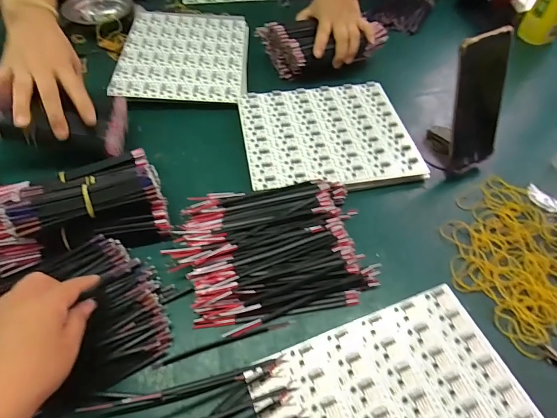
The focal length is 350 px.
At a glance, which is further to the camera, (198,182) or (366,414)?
(198,182)

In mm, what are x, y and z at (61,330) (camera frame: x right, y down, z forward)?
(-168, 94, 280)

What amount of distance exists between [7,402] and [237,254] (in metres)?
0.22

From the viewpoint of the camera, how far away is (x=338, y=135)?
0.51 m

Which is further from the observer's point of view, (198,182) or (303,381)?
(198,182)

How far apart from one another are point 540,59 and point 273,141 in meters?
0.58

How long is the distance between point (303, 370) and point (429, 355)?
125mm

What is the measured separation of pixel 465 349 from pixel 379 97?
0.38 meters

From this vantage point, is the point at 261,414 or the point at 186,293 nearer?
the point at 261,414

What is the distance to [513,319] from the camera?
1.173 ft

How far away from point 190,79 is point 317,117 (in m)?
0.22

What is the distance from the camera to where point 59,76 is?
1.442ft

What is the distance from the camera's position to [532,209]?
436 millimetres

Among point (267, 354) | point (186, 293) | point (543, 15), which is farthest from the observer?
point (543, 15)

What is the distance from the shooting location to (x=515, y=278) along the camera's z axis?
15.14 inches

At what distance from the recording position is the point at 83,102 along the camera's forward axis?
446mm

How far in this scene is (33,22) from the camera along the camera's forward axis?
439 mm

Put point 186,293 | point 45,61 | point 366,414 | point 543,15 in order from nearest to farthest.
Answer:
point 366,414
point 186,293
point 45,61
point 543,15

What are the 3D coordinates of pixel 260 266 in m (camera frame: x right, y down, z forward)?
(-0.019, 0.061, 0.382)

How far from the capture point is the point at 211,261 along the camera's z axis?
1.262 feet

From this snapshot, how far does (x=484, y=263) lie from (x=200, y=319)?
1.042 feet

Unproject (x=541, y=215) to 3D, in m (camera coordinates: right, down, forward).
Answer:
(0.326, 0.008, 0.431)

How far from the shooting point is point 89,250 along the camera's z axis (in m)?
0.39
